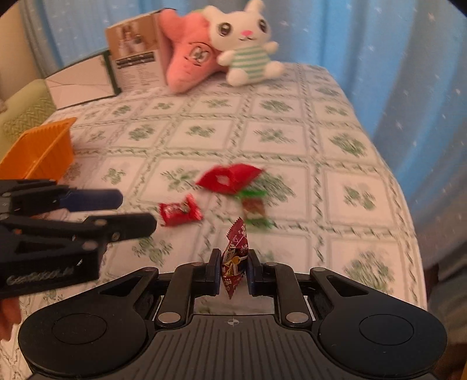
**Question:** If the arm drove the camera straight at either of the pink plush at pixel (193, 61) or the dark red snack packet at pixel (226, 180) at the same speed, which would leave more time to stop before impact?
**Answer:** The pink plush.

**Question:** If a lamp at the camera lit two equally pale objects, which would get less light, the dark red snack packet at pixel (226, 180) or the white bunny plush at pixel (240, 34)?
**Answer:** The white bunny plush.

